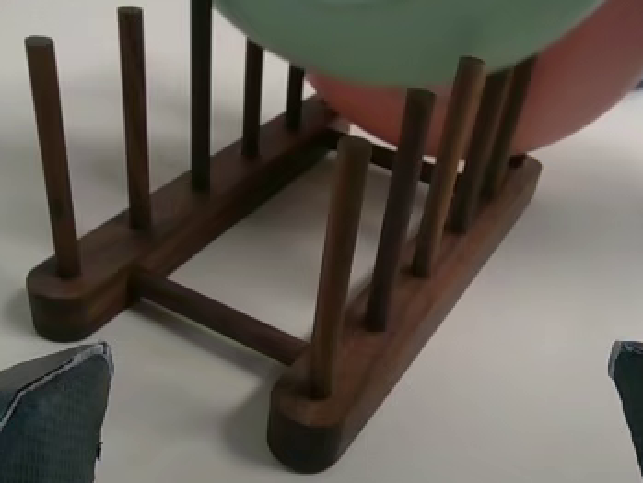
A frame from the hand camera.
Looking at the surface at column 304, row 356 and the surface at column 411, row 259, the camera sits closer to the surface at column 304, row 356.
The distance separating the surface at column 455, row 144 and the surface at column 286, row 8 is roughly 2.9 in.
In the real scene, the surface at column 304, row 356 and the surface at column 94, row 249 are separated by 3.6 in, point to point.
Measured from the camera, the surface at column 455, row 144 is 9.2 in away.
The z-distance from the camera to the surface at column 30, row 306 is 9.3 in.
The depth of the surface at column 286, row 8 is 9.9 in.
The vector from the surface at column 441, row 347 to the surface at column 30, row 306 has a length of 5.5 in.
